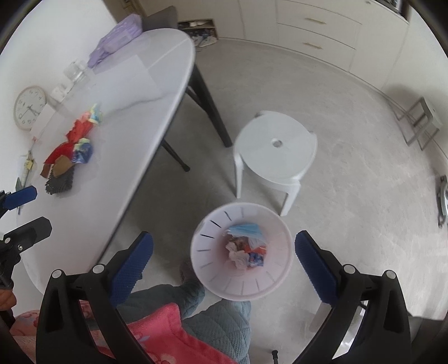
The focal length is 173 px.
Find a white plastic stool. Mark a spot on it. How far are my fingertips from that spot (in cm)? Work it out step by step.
Where the fingertips would meet: pixel (224, 231), depth ≈ 12.9 cm
White plastic stool: pixel (275, 148), depth ≈ 55.6 cm
Forward = object depth - fingertip depth = 55.6 - 12.9 = 42.7 cm
Right of the fingertips ≈ 17.6 cm
Down from the fingertips ≈ -15.5 cm
Distance = √(forward² + right² + down²) = √(42.7² + 17.6² + (-15.5)²) = 48.7 cm
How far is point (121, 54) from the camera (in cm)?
48.5
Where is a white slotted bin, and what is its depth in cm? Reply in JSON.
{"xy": [242, 252], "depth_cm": 57.9}
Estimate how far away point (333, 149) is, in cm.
94.5
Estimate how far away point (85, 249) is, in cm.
22.3
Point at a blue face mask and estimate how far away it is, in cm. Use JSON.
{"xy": [246, 229], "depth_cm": 55.3}
